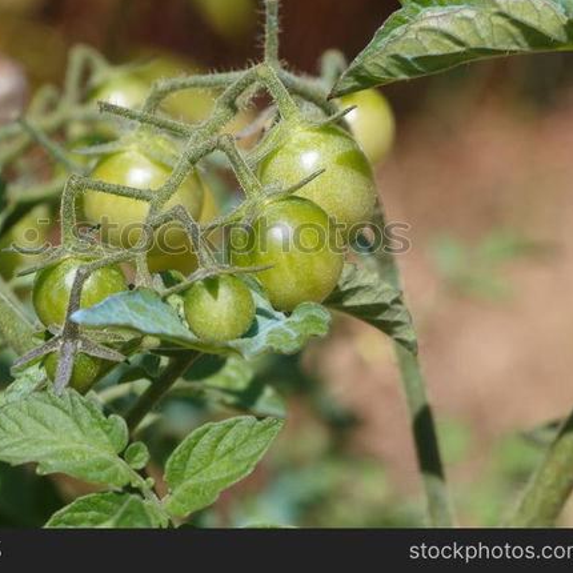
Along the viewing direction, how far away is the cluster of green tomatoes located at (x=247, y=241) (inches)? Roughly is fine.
Its depth is about 13 inches.
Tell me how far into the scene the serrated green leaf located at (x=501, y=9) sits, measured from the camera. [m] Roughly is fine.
The serrated green leaf located at (x=501, y=9) sits about 0.30 meters away.
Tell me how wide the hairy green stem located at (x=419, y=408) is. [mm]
I'd say 5 millimeters.
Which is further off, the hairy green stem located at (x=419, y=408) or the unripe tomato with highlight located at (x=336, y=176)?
The hairy green stem, it's more distant.
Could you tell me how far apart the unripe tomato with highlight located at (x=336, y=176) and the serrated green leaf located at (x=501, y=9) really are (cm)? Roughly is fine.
~5 centimeters
